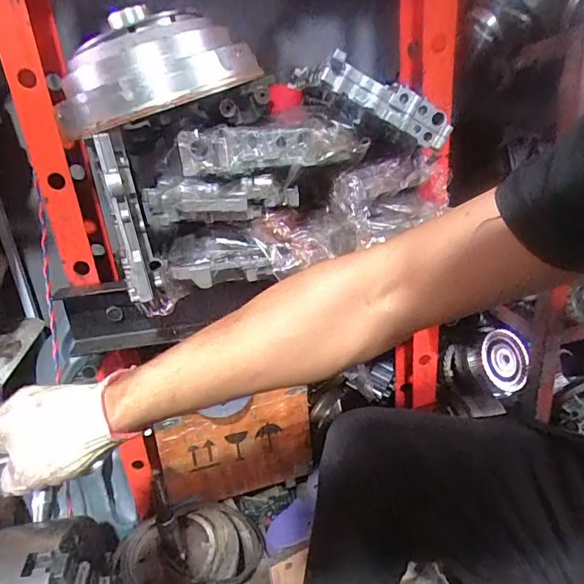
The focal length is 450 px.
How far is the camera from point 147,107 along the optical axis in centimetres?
51.7

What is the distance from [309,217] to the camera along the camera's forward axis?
0.676 m

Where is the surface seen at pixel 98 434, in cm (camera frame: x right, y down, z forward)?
(-14.9, 11.0, 34.7)

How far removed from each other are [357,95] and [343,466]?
0.449 meters

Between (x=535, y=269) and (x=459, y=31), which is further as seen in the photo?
(x=459, y=31)

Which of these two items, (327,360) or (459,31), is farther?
(459,31)

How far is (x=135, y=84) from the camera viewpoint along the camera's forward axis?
51.6 cm

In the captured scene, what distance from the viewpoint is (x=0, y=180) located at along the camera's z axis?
3.617 ft

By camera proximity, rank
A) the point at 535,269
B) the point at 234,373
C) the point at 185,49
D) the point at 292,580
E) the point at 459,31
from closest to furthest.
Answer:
the point at 535,269
the point at 234,373
the point at 185,49
the point at 459,31
the point at 292,580

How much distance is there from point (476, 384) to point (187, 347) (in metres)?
0.734

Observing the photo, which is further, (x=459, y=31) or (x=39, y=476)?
(x=459, y=31)

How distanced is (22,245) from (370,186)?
3.266 ft

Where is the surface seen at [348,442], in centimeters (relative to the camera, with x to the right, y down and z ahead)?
(6.7, 17.7, 53.0)

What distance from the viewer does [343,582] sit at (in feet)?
1.771

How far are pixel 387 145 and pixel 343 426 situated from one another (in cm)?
38.4

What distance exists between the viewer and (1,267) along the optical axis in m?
1.026

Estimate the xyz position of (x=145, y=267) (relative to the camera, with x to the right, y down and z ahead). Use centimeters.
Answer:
(-18.6, -3.1, 57.2)

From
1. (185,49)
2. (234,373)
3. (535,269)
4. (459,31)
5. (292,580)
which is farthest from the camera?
(292,580)

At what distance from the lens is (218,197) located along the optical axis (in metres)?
0.539

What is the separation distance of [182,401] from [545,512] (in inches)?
14.42

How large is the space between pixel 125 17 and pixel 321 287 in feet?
1.647

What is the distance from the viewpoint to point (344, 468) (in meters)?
0.530

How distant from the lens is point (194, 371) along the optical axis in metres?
0.361
